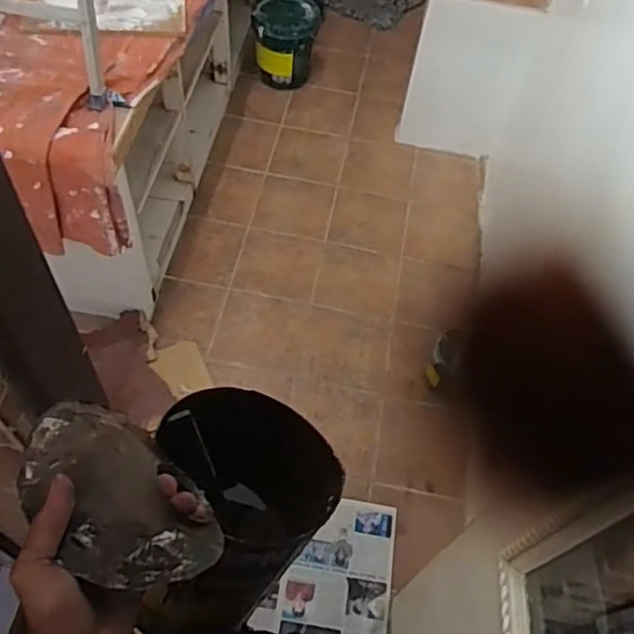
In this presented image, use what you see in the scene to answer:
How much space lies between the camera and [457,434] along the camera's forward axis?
227.9 centimetres

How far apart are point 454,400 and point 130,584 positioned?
2023 millimetres

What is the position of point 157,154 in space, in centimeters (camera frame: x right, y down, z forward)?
(-55.9, -56.8, 223.8)

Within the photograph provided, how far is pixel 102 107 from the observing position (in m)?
1.782

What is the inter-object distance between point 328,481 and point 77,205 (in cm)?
141.3

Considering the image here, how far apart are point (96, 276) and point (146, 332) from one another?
1.050 feet

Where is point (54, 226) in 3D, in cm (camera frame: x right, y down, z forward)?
(-73.8, -25.3, 179.5)

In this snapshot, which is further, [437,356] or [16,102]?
[437,356]

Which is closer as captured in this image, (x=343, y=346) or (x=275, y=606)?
(x=275, y=606)

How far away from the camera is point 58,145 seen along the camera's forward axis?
66.42 inches

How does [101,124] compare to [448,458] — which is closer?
[101,124]

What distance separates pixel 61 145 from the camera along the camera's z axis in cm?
169.1

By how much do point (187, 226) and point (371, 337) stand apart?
2.929ft

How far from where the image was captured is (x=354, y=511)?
6.730ft

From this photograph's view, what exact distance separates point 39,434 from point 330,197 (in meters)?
2.561

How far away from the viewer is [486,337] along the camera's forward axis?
2.216 meters

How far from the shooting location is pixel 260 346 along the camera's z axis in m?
2.399

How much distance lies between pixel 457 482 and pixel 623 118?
1260 mm

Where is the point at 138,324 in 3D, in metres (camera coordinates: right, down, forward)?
(-0.647, 0.027, 2.309)

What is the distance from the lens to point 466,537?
174.3 cm

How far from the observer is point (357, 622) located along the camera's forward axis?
188.6 cm

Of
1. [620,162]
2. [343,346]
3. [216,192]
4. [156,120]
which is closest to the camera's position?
[620,162]

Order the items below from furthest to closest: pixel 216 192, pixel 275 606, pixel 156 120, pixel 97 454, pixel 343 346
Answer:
1. pixel 216 192
2. pixel 343 346
3. pixel 156 120
4. pixel 275 606
5. pixel 97 454
